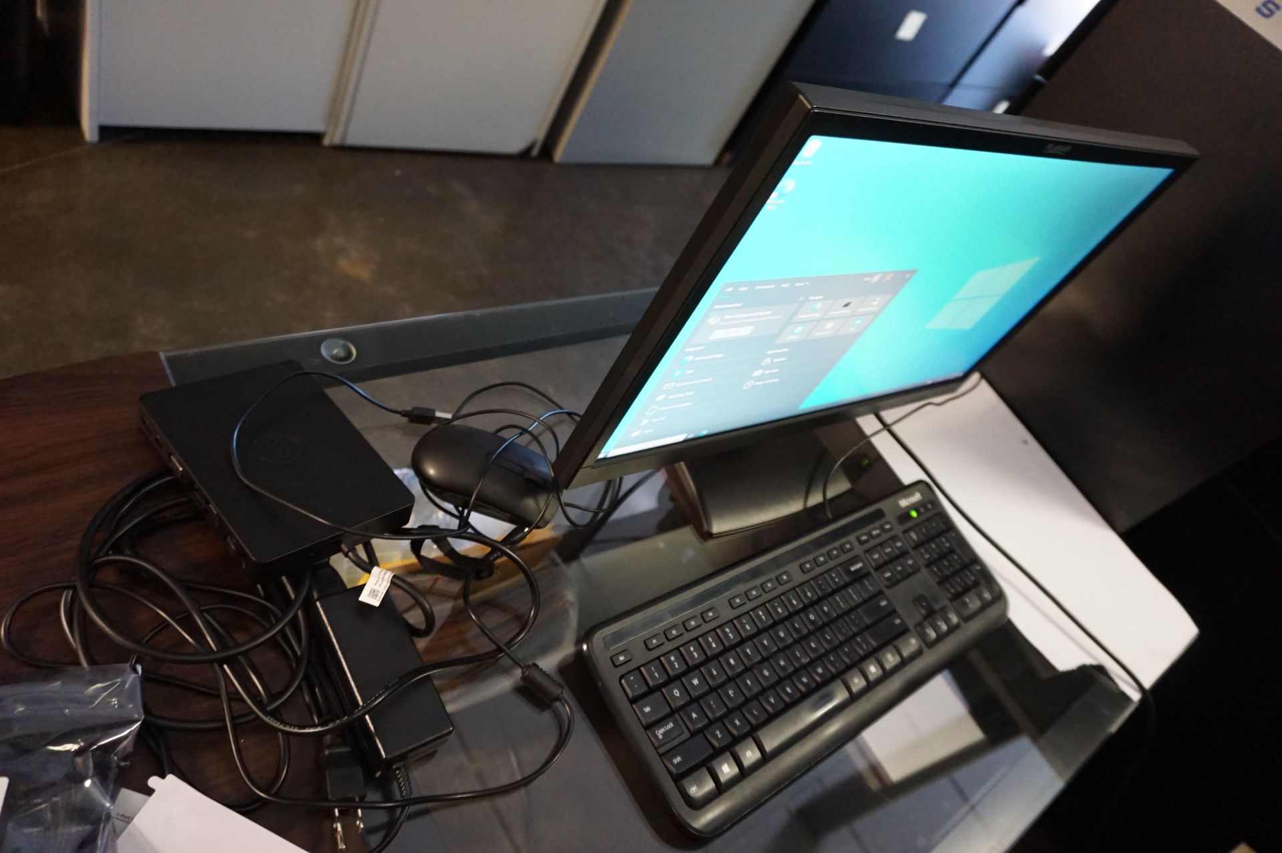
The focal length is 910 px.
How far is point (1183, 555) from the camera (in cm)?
110.0
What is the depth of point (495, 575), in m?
0.716
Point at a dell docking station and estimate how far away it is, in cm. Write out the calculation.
Pixel: (274, 462)
Edge pixels: (144, 395), (392, 529)
Size in pixels = √((392 − 144)² + (529 − 395)²) = 282 px
Real size ≈ 19.5 cm
Depth = focal length × real size ÷ size in pixels = 910 × 19.5 ÷ 282 = 62.9 cm
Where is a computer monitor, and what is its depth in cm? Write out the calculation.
Pixel: (859, 271)
Edge pixels: (557, 461), (1177, 143)
Size in pixels = √((1177 − 557)² + (461 − 143)²) = 697 px
Real size ≈ 51.9 cm
Depth = focal length × real size ÷ size in pixels = 910 × 51.9 ÷ 697 = 67.8 cm
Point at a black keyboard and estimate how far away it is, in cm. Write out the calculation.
Pixel: (791, 652)
Edge pixels: (633, 744), (972, 552)
Size in pixels = √((972 − 633)² + (744 − 552)²) = 390 px
Real size ≈ 32.4 cm
Depth = focal length × real size ÷ size in pixels = 910 × 32.4 ÷ 390 = 75.6 cm
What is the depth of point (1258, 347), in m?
0.977
